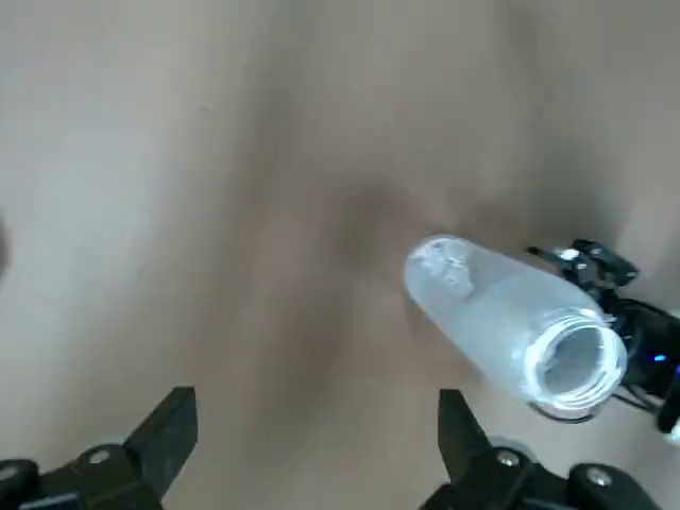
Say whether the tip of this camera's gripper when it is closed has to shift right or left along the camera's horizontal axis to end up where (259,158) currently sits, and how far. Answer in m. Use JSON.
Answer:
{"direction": "left", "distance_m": 0.076}

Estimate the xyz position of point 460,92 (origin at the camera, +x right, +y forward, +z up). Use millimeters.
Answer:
(127, 437, 179)

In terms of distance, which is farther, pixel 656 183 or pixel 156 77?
pixel 656 183

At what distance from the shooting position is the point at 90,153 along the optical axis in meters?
0.403

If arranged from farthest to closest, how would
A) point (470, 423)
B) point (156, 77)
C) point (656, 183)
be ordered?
point (656, 183) > point (156, 77) > point (470, 423)

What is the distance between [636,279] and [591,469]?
0.519 meters

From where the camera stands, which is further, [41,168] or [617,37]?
[617,37]

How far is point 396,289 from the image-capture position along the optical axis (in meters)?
0.470

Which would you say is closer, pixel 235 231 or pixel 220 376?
pixel 235 231

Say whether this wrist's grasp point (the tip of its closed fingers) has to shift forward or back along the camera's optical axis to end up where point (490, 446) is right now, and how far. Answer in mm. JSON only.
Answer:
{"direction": "back", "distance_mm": 53}

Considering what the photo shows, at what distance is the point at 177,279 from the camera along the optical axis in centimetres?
43.7

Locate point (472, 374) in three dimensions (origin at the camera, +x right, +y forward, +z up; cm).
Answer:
(15.9, 50.1, -13.9)

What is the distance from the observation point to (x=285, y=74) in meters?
0.412

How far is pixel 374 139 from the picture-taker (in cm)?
43.5

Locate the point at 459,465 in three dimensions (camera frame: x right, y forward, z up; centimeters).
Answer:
(3.2, 11.1, -5.6)

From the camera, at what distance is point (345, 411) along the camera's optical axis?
49.0 cm

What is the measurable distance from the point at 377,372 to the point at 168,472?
1.259ft

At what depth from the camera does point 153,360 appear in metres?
0.450

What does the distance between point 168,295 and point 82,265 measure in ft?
0.297

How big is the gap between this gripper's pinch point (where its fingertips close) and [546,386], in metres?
0.161

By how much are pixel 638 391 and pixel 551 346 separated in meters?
0.219

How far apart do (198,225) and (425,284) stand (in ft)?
0.788

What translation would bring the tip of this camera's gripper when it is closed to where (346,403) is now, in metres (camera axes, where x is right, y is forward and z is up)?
(0.014, 0.332, -0.118)

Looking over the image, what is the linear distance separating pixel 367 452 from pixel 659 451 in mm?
407

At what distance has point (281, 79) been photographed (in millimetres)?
412

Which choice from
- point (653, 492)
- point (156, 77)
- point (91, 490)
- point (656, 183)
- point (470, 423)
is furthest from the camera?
point (653, 492)

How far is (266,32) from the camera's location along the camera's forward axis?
0.402 meters
